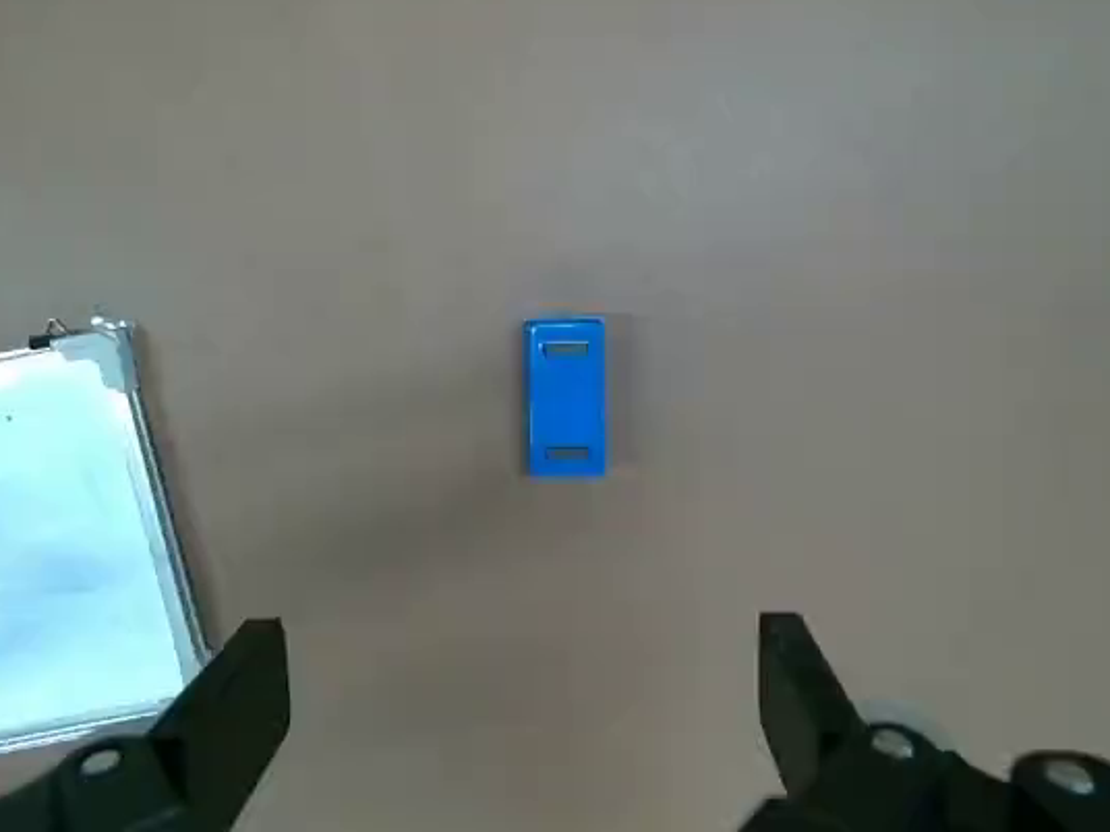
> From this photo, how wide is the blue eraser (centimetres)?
About 5.3 cm
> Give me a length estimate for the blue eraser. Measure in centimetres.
About 10.8 cm
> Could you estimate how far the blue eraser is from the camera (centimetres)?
About 53.8 cm
